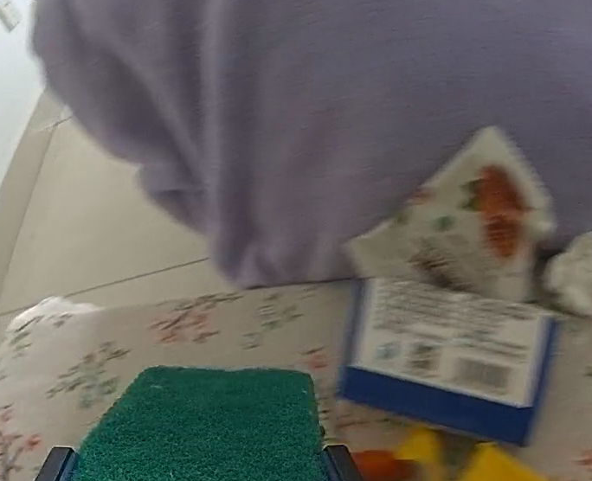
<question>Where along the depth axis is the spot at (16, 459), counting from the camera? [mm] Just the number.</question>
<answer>271</answer>
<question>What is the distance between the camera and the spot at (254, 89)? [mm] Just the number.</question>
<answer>254</answer>
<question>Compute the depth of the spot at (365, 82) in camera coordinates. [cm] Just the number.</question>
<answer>23</answer>
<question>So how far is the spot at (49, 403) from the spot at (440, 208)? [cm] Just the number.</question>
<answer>25</answer>
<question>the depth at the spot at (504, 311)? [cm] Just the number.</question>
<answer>21</answer>
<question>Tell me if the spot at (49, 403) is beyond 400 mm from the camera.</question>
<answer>No.</answer>
